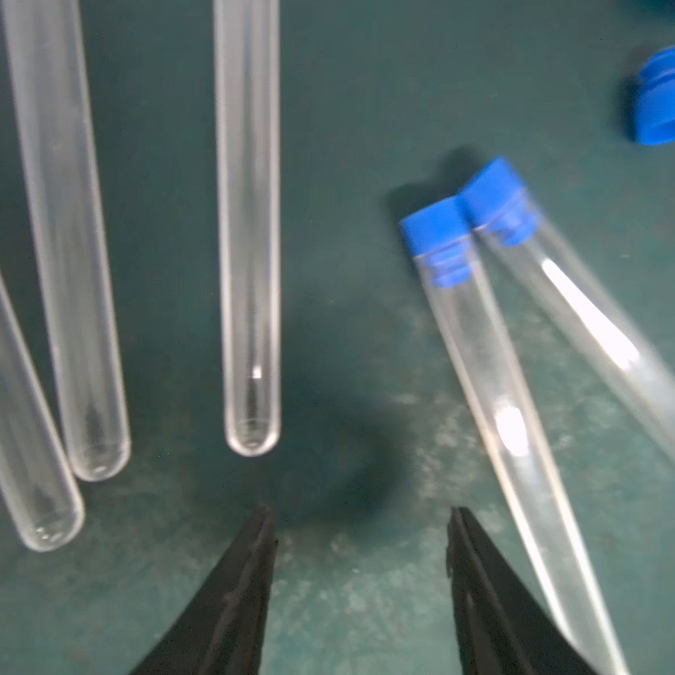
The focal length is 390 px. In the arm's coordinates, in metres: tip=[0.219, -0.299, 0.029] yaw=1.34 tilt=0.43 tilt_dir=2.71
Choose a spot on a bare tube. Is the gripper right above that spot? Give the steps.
Bare tube: at (260, 335)
Where the gripper would land: (356, 503)
Gap right in the picture ≈ -0.026 m
Gap up in the picture ≈ 0.046 m
Picture right, in the arm's axes = (cos(yaw), sin(yaw)) = (cos(1.34), sin(1.34)) = (0.229, 0.973)
Picture up, in the arm's axes = (-sin(yaw), cos(yaw)) = (-0.973, 0.229)
Move = gap right × picture right + gap up × picture up = -0.026 × (0.229, 0.973) + 0.046 × (-0.973, 0.229) = (-0.051, -0.015) m
New position = tip + move = (0.219, -0.299) + (-0.051, -0.015) = (0.168, -0.314) m
Distance to move = √((-0.051)² + (-0.015)²) = 0.053 m
Lined up (within 0.02 m)? 0.053 ≥ 0.02, so no
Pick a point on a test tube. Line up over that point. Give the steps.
Test tube: at (510, 222)
Where the gripper would land: (356, 503)
Gap right in the picture ≈ 0.042 m
Gap up in the picture ≈ 0.075 m
Picture right, in the arm's axes = (cos(yaw), sin(yaw)) = (cos(1.34), sin(1.34)) = (0.229, 0.973)
Picture up, in the arm's axes = (-sin(yaw), cos(yaw)) = (-0.973, 0.229)
Move = gap right × picture right + gap up × picture up = 0.042 × (0.229, 0.973) + 0.075 × (-0.973, 0.229) = (-0.063, 0.058) m
New position = tip + move = (0.219, -0.299) + (-0.063, 0.058) = (0.156, -0.241) m
Distance to move = √((-0.063)² + 0.058²) = 0.086 m
Lined up before the move (within 0.02 m)? 0.086 ≥ 0.02, so no
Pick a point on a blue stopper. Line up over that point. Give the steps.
Blue stopper: at (674, 95)
Where the gripper would land: (356, 503)
Gap right in the picture ≈ 0.083 m
Gap up in the picture ≈ 0.105 m
Picture right, in the arm's axes = (cos(yaw), sin(yaw)) = (cos(1.34), sin(1.34)) = (0.229, 0.973)
Picture up, in the arm's axes = (-sin(yaw), cos(yaw)) = (-0.973, 0.229)
Move = gap right × picture right + gap up × picture up = 0.083 × (0.229, 0.973) + 0.105 × (-0.973, 0.229) = (-0.083, 0.105) m
New position = tip + move = (0.219, -0.299) + (-0.083, 0.105) = (0.136, -0.194) m
Distance to move = √((-0.083)² + 0.105²) = 0.134 m
Lined up before the move (within 0.02 m)? 0.134 ≥ 0.02, so no
